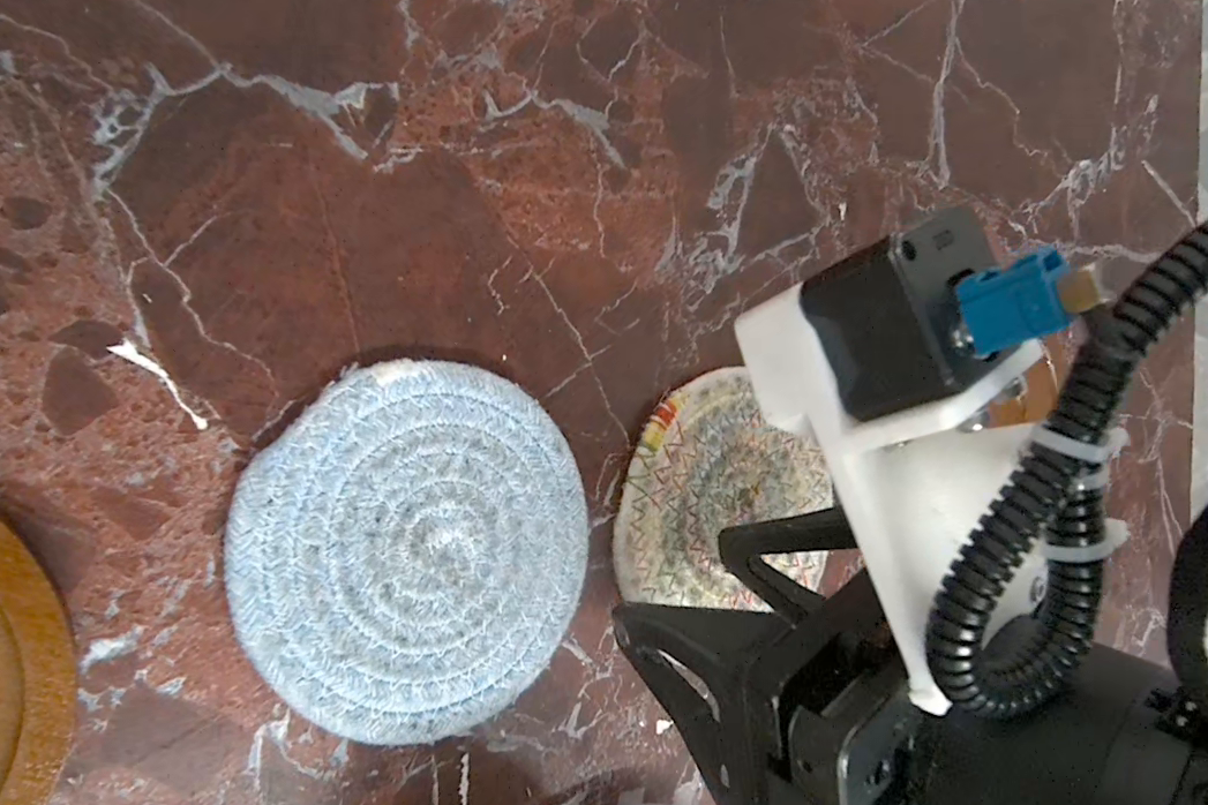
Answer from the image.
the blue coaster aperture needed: 11 centimeters
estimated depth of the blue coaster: 22 centimeters
